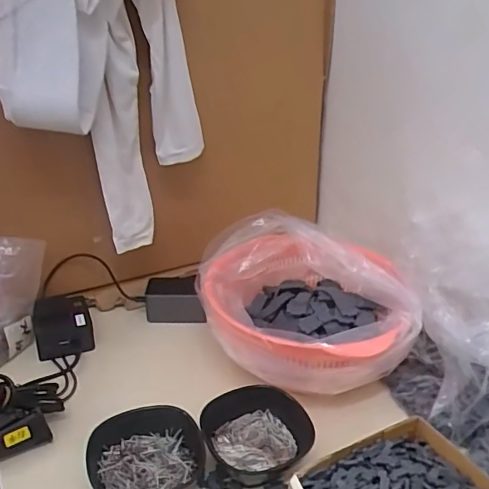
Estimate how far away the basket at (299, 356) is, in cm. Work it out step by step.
Edge pixels: (201, 261), (406, 356)
Physical span ≈ 28.6 cm
Apparent span = √((406 − 201)² + (356 − 261)²) = 226 px
Focal length ≈ 500 px
Depth = focal length × physical span / apparent span = 500 × 28.6 / 226 = 63.3 cm
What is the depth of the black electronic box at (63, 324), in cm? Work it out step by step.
Edge pixels: (56, 295), (67, 356)
Physical span ≈ 8.4 cm
Apparent span = √((67 − 56)² + (356 − 295)²) = 62 px
Depth = focal length × physical span / apparent span = 500 × 8.4 / 62 = 67.7 cm
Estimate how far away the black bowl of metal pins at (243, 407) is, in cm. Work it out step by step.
Edge pixels: (201, 433), (315, 433)
Physical span ≈ 11.8 cm
Apparent span = 315 − 201 = 114 px
Depth = focal length × physical span / apparent span = 500 × 11.8 / 114 = 51.8 cm
